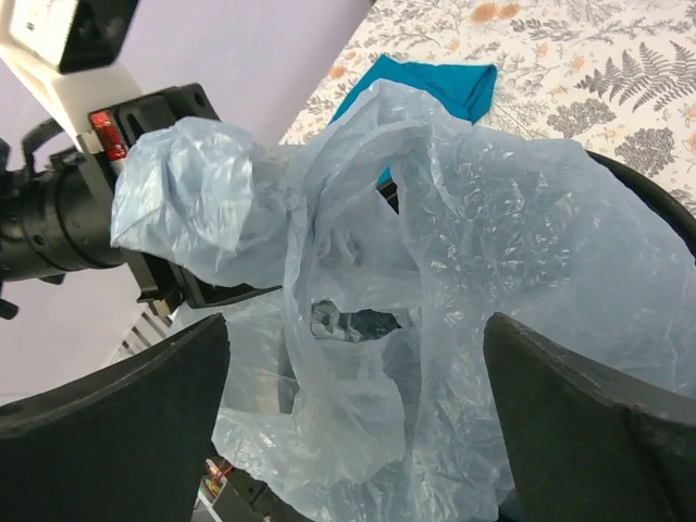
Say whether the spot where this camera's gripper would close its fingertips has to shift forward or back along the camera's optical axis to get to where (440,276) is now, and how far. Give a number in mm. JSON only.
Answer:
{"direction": "forward", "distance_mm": 31}

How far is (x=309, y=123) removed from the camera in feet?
2.645

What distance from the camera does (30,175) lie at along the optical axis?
0.770 feet

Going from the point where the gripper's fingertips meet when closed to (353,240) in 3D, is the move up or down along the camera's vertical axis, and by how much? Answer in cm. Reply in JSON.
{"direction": "up", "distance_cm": 2.8}

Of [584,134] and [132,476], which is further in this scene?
[584,134]

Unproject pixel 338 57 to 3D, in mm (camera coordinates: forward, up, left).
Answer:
(895, 387, 17)

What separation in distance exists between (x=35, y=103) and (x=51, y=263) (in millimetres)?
476

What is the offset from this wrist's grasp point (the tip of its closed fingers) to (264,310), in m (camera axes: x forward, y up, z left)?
(0.066, -0.003, 0.040)

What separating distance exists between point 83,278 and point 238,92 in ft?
1.267

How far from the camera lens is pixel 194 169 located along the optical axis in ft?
0.552

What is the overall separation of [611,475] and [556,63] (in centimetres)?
64.6

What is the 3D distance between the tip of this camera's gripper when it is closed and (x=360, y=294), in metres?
0.040

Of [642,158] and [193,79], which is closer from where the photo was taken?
[642,158]

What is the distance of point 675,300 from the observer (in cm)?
16.8

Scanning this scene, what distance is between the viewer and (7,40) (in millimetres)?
198

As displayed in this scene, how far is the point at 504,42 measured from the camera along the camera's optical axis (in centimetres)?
66.3

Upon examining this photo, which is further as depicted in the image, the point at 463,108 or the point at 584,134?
the point at 463,108

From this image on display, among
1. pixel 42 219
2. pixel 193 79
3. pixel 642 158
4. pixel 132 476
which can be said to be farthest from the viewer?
pixel 193 79

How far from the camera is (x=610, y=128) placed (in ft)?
1.741

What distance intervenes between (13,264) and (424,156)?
0.707 feet

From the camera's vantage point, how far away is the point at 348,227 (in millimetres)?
184

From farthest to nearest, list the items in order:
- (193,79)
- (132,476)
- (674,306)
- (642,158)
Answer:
(193,79) → (642,158) → (674,306) → (132,476)

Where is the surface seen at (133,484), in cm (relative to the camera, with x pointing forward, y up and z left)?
(8.7, -4.2, 4.0)

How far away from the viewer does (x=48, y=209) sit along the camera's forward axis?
22.5cm

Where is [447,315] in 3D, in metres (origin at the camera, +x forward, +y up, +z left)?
(0.181, -0.021, -0.039)

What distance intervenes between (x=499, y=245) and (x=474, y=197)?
0.067 ft

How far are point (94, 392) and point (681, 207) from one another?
240 millimetres
